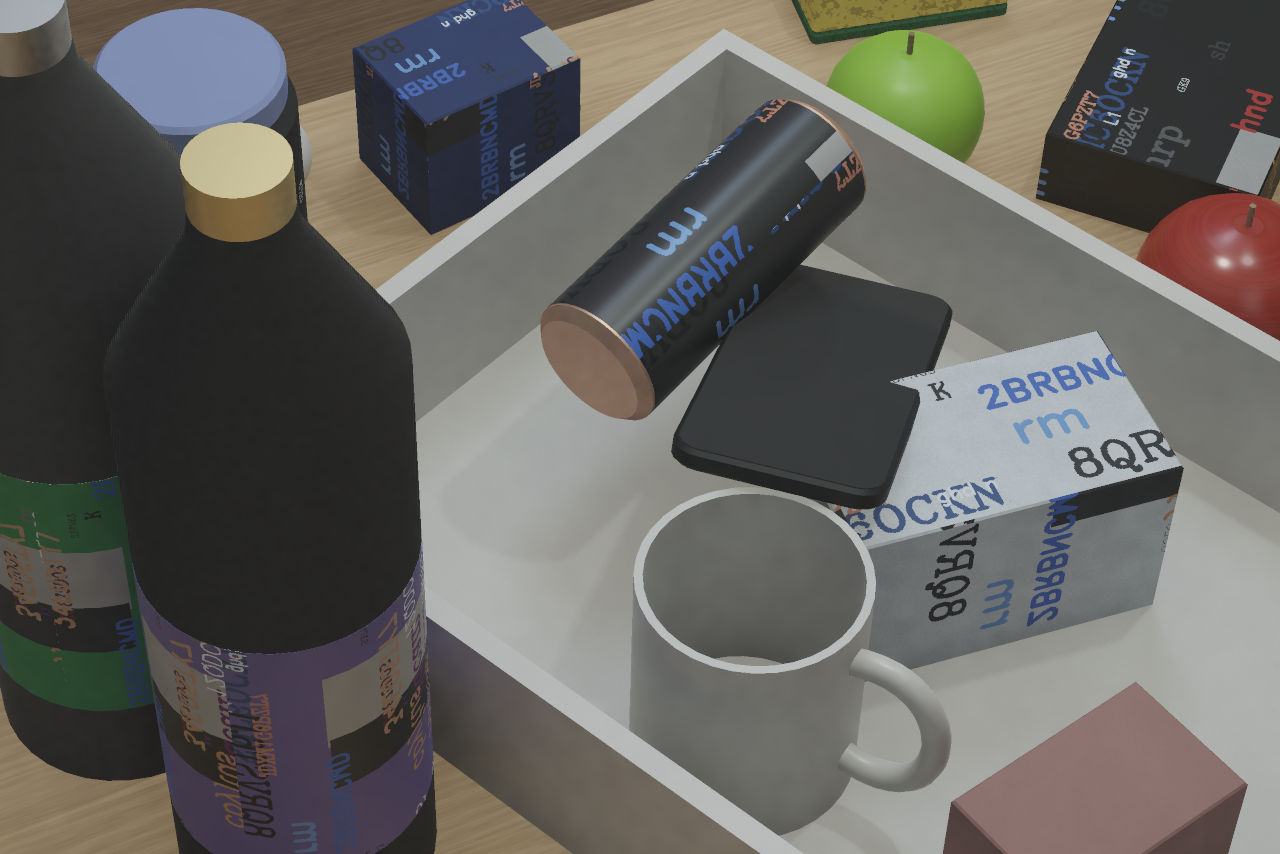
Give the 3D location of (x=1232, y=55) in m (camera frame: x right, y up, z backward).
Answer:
(0.249, 0.156, -1.261)

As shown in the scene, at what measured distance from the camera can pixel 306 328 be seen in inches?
32.27

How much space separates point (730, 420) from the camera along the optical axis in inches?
40.60

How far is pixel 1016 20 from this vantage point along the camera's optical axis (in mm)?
1332

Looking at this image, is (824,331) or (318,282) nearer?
(318,282)

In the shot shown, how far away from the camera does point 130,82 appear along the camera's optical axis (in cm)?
109.3

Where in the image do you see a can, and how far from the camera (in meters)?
[703, 259], 1.075 meters

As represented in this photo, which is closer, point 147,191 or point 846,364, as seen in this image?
point 147,191

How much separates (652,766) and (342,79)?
180.9cm

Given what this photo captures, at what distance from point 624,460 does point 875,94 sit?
191mm

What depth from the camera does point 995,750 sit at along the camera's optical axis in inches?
41.53

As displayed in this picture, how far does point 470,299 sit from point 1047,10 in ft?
1.12

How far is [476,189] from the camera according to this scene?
1.23 meters

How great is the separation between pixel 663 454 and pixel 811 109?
14.4 cm

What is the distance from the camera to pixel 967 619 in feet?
3.50

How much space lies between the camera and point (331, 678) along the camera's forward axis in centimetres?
90.0

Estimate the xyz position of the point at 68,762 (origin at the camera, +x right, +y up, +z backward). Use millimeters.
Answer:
(-198, -116, -1039)

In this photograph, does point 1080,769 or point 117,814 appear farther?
point 117,814

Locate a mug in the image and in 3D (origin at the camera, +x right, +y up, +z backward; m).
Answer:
(767, 611), at (0.045, -0.065, -1.056)
